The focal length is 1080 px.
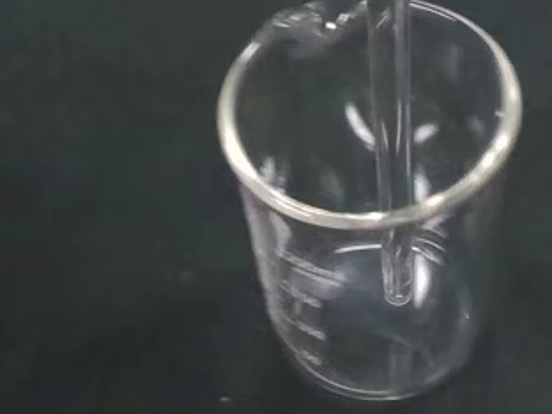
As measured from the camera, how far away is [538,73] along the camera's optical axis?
363 mm

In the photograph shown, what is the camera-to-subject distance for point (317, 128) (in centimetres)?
28.2

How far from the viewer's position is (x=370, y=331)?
0.273 metres

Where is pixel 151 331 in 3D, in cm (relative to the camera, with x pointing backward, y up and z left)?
(-32.5, -3.7, 3.7)

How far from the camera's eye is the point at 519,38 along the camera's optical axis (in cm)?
37.3

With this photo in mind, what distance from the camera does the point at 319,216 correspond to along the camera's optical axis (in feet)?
0.750

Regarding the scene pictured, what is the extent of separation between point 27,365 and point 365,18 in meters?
0.144

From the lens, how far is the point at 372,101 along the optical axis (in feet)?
0.921

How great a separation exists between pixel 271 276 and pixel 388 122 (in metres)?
0.051

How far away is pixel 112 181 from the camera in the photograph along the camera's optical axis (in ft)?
1.172

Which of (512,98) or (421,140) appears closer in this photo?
(512,98)

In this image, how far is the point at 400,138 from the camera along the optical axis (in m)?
0.286

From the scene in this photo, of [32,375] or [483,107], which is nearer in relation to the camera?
[483,107]

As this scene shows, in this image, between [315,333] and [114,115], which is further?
[114,115]

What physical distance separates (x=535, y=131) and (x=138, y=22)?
15.0 centimetres

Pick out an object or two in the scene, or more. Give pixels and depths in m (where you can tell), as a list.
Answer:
- beaker (370, 193)
- rod (383, 48): 0.269 m

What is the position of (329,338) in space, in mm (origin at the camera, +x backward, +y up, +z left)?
(-280, -34, -14)
